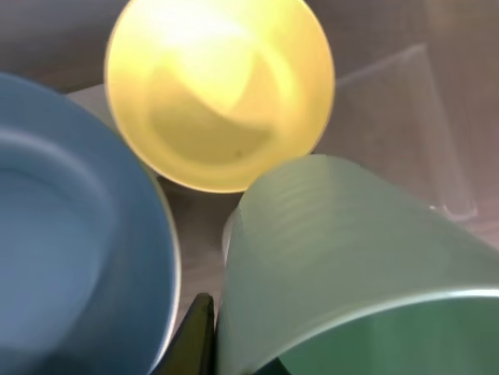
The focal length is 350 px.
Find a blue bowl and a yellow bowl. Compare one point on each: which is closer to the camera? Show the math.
Blue bowl: at (30, 260), depth ≈ 20.9 cm
Yellow bowl: at (221, 74), depth ≈ 23.4 cm
Compare the depths: 20.9 < 23.4
Closer: blue bowl
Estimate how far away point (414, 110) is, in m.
0.273
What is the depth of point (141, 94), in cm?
21.7
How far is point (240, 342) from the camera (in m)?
0.066
